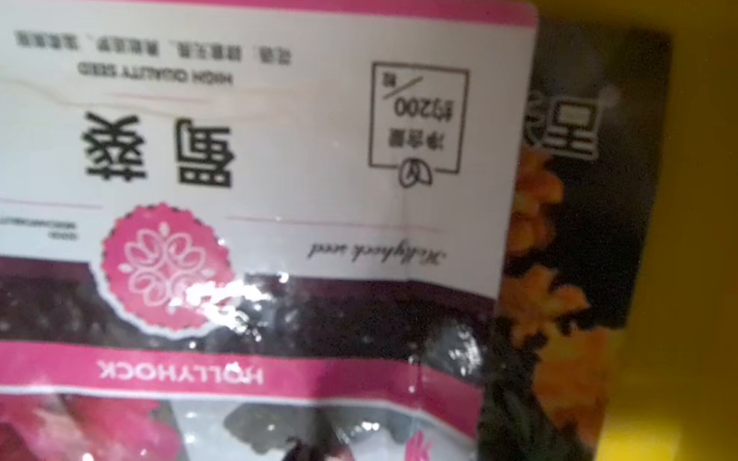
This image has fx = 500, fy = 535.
- Find the real distance, not the image one, between point (x=598, y=320) and point (x=200, y=239). No need to be exact.
- 3 inches.
- Is distance camera to point (x=201, y=195) smaller than 2 inches?
- No.
- In this photo, does point (x=598, y=320) lie less than 8 inches from the point the shot was taken from?
- Yes.
